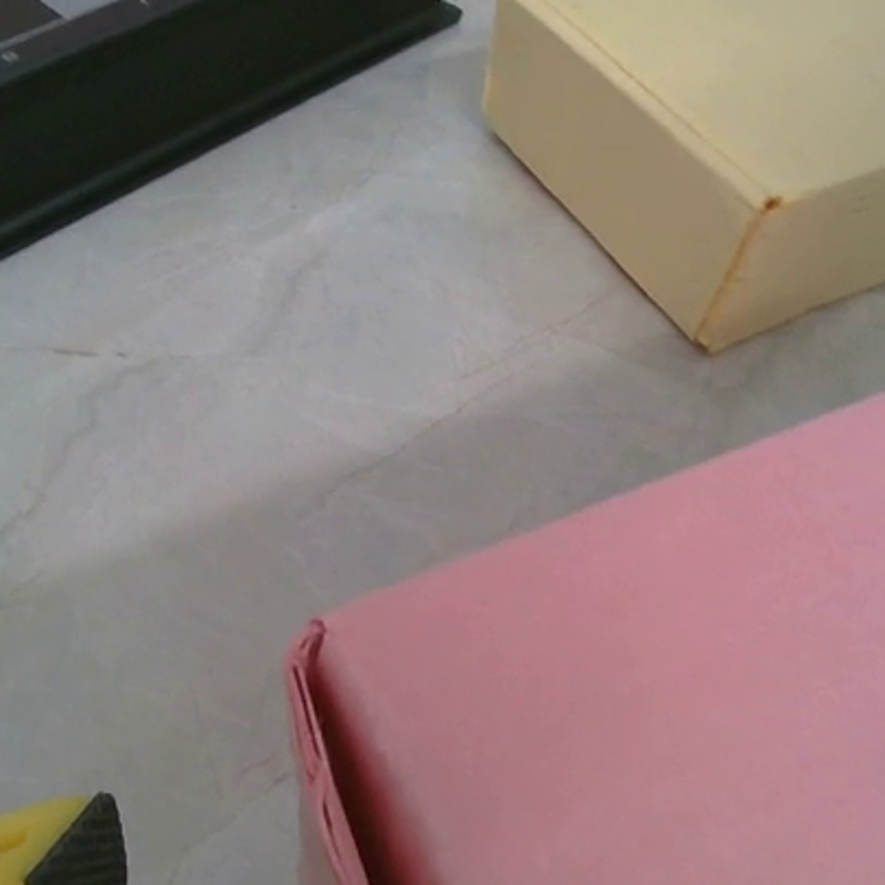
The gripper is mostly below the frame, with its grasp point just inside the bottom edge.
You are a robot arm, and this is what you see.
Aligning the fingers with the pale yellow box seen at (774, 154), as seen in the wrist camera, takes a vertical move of 6.2cm up.
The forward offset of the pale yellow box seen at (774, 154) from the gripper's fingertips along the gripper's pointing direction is 13.6cm.
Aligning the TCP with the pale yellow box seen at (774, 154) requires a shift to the right.
